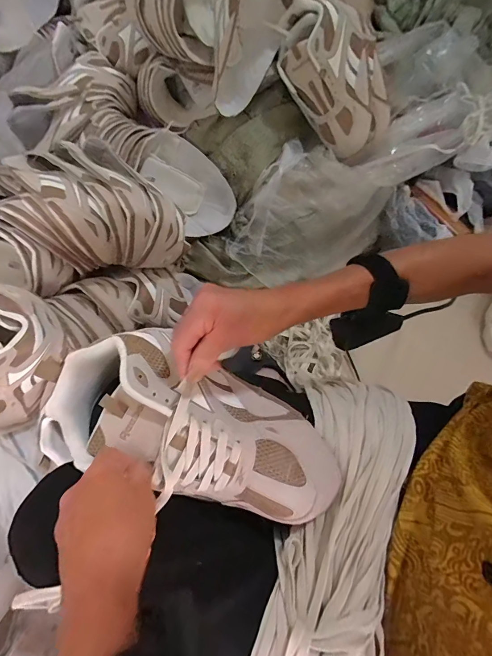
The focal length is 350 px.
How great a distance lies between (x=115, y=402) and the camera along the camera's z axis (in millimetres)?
313

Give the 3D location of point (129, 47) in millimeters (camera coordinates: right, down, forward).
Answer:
(-243, -582, 666)

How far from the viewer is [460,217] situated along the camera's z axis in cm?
71.3

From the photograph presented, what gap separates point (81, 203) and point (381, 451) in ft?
1.720

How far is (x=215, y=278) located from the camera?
775mm

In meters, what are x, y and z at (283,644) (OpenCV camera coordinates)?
(0.028, 0.245, 0.295)

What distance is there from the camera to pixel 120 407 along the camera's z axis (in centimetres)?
31.2

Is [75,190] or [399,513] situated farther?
[75,190]

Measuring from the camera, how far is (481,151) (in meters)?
0.661

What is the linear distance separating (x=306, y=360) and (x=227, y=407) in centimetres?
37.8

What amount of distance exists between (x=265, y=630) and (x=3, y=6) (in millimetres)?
1152

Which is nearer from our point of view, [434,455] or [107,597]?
[107,597]

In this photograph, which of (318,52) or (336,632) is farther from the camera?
(318,52)

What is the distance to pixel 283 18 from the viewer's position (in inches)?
22.49

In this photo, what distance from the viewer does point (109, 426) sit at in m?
0.310

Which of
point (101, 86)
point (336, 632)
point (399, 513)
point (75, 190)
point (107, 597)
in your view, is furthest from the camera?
point (101, 86)

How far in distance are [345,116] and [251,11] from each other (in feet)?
0.817

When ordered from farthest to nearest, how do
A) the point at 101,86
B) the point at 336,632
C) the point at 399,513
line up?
the point at 101,86 → the point at 399,513 → the point at 336,632

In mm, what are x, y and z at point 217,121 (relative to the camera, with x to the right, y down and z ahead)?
(-61, -425, 680)

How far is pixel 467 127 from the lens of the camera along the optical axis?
2.090 ft

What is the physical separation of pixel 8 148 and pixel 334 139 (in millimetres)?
637

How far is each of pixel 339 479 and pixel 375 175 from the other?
536mm

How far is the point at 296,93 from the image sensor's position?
628mm
